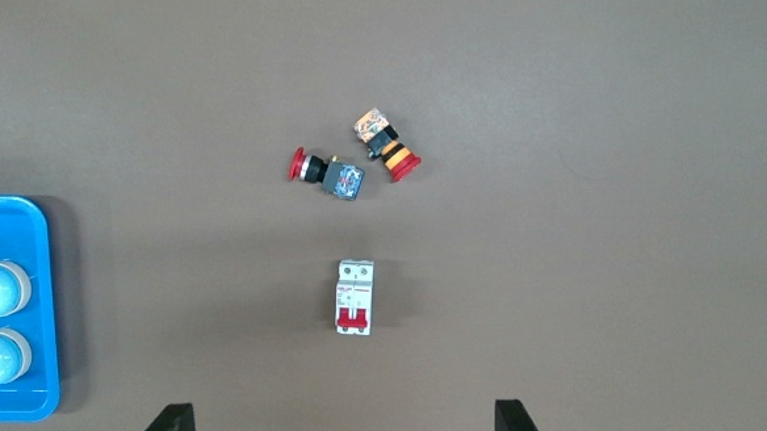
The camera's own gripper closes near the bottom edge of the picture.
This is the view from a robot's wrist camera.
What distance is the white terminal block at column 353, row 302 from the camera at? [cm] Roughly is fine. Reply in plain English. Depth: 52 cm.
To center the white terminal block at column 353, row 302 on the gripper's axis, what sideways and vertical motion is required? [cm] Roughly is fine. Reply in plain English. Move 1 cm left and 6 cm down.
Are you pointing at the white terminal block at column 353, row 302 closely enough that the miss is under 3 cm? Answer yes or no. No.
